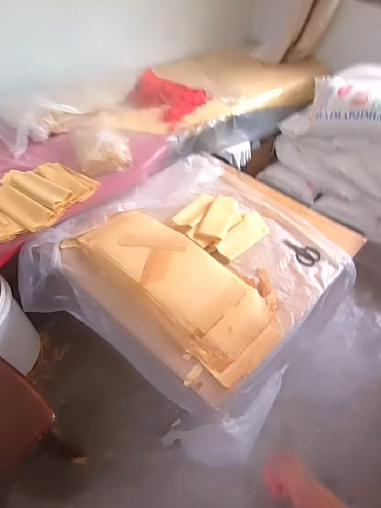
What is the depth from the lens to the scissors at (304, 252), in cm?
137.0
